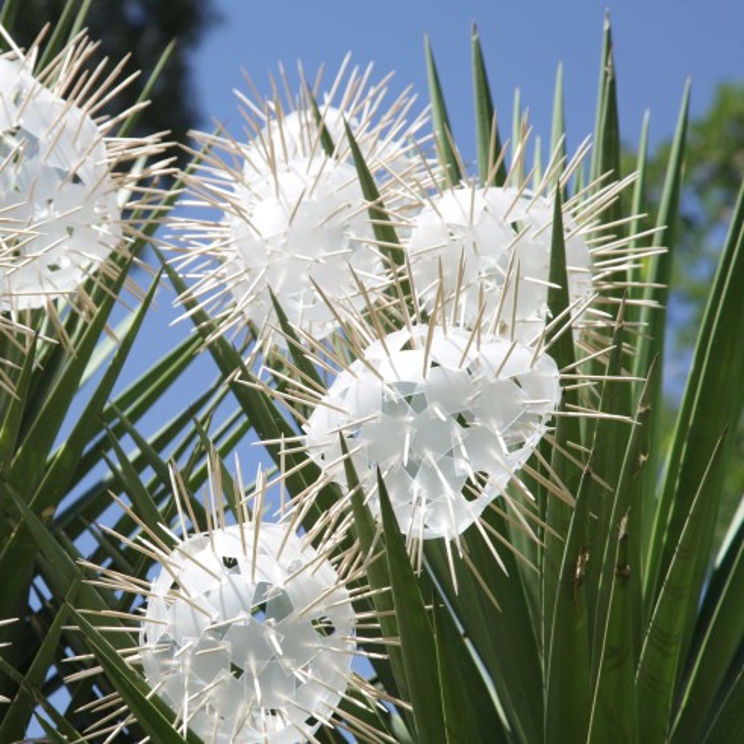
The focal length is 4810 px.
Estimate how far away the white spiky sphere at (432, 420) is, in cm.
292.0
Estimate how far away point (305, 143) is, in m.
3.328
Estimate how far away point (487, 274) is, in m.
3.142
